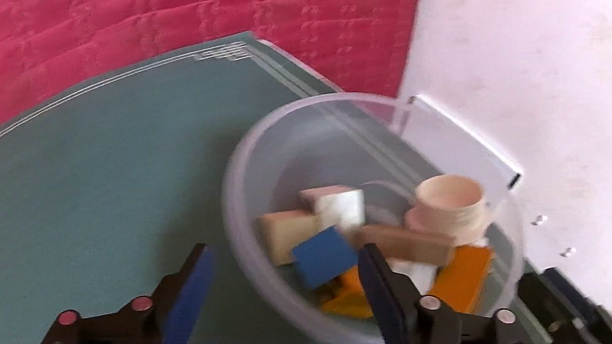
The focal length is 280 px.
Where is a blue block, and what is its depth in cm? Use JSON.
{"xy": [322, 257], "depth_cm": 14.2}
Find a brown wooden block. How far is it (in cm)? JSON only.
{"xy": [395, 241], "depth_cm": 14.8}
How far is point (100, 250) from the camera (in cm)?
16.2
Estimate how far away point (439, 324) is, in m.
0.061
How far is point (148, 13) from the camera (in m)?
0.329
